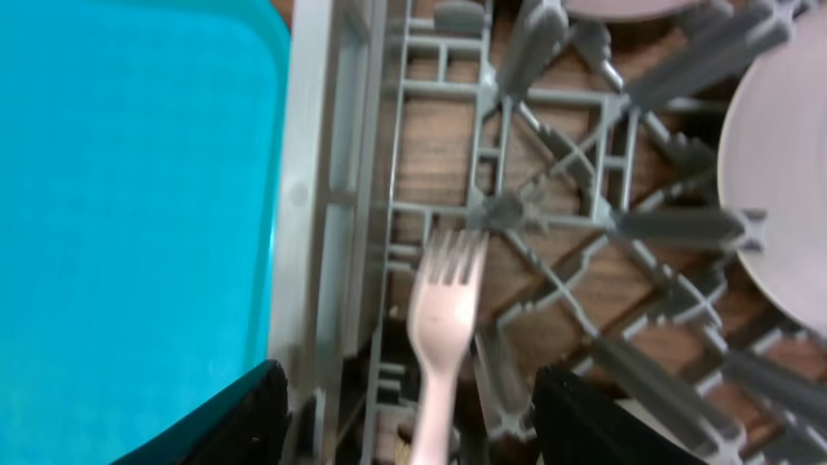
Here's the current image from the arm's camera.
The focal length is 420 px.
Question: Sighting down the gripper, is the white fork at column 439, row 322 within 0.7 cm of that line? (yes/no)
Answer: No

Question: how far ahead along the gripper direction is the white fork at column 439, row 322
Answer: 4.2 cm

